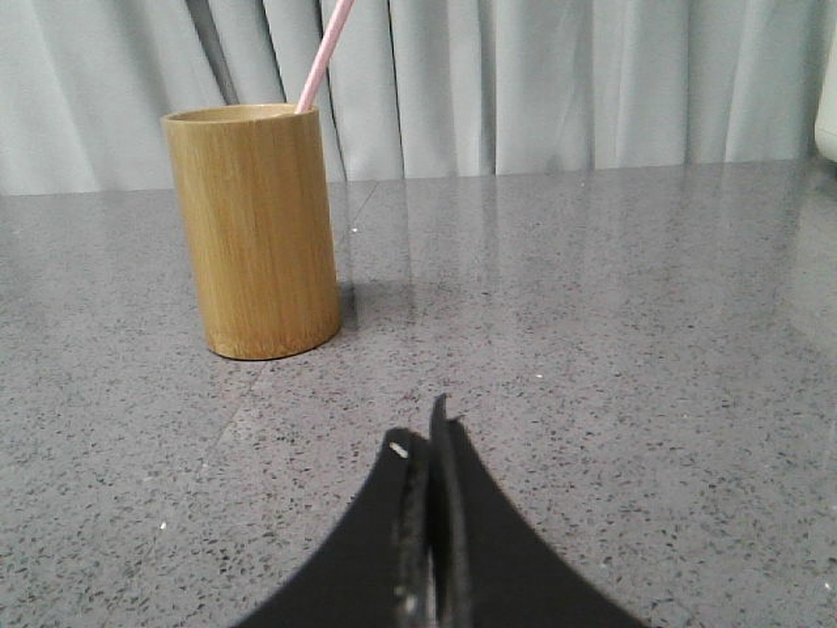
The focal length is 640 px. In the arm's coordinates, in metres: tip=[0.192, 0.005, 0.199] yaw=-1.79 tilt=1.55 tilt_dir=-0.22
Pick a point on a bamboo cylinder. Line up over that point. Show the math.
Bamboo cylinder: pixel (255, 230)
Spot straight below the gripper: below the image
Gap right in the image ≈ -0.088 m
Gap up in the image ≈ 0.223 m
Image right, in the arm's axes = (cos(yaw), sin(yaw)) = (cos(-1.79), sin(-1.79)) = (-0.217, -0.976)
Image up, in the arm's axes = (-sin(yaw), cos(yaw)) = (0.976, -0.217)
Move = gap right × image right + gap up × image up = -0.088 × (-0.217, -0.976) + 0.223 × (0.976, -0.217) = (0.237, 0.037) m
New position = tip + move = (0.192, 0.005) + (0.237, 0.037) = (0.429, 0.042) m
Length of the move = √(0.237² + 0.037²) = 0.240 m
Lined up to begin with (within 0.02 m)? 0.240 ≥ 0.02, so no
